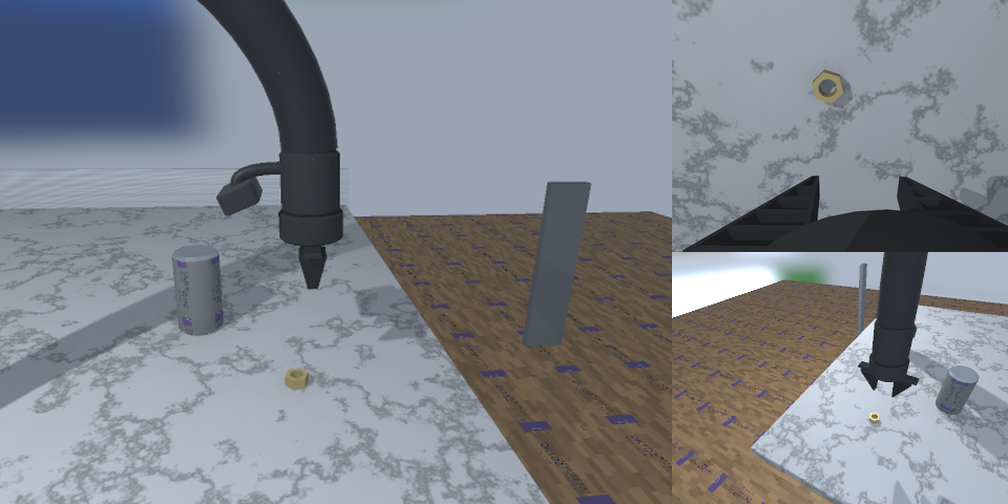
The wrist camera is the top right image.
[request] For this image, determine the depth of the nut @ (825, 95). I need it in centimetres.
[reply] The camera is 22.0 centimetres from the nut @ (825, 95).
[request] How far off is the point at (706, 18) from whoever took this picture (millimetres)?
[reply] Somewhere near 203 millimetres.
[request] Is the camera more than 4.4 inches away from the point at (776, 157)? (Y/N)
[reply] Y
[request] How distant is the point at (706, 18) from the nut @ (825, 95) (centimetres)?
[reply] Somewhere around 11.9 centimetres.
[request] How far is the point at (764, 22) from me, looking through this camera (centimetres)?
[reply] Maybe 20.4 centimetres.
